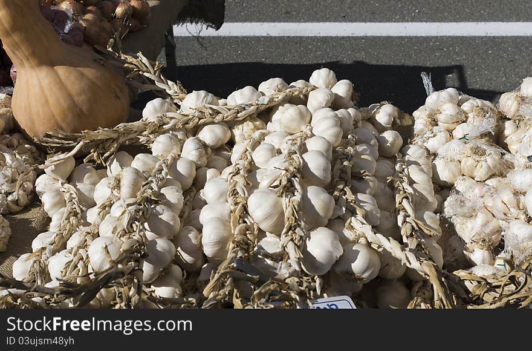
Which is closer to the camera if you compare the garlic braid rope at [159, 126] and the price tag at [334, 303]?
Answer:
price tag
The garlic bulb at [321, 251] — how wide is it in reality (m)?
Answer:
0.056
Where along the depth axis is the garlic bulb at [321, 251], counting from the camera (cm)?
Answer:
90.2
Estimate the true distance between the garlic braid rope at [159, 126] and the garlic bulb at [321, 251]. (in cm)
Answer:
32.3
